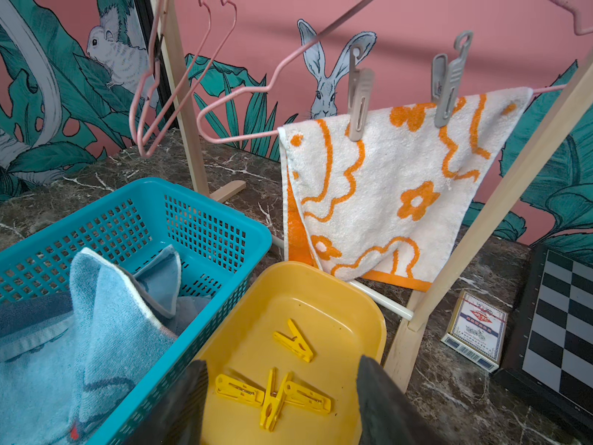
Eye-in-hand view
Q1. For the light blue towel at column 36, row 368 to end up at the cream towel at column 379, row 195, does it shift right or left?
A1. right

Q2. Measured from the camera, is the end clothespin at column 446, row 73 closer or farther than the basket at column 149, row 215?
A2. closer

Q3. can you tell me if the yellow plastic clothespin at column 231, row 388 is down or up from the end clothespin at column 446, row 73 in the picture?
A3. down

